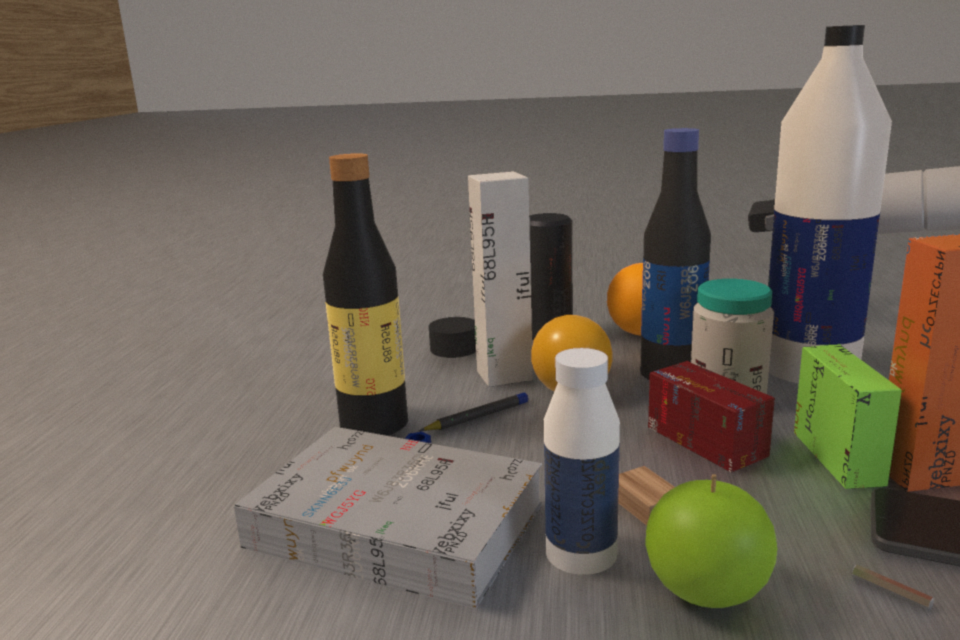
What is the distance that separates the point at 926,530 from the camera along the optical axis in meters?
0.488

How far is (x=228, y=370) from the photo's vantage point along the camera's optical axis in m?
0.812

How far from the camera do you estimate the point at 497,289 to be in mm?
714

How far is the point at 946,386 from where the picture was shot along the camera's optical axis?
0.520 meters

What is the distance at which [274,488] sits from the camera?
1.716 ft

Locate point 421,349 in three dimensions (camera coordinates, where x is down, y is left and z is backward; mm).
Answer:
(32, 64, -846)

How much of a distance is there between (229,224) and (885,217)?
1.178 m

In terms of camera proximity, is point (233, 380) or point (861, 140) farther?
point (233, 380)

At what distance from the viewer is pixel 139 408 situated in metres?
0.732

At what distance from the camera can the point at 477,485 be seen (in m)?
0.516

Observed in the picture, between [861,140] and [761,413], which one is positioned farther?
[861,140]

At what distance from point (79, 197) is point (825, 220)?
5.983 feet

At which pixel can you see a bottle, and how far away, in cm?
[581,466], 45.0 cm

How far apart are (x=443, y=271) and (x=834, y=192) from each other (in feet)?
1.968

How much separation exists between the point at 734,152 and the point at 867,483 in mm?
1803

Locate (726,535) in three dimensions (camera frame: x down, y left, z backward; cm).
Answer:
(11.4, -13.1, -41.3)

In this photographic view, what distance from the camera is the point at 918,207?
2.526 ft

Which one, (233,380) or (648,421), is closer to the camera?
(648,421)
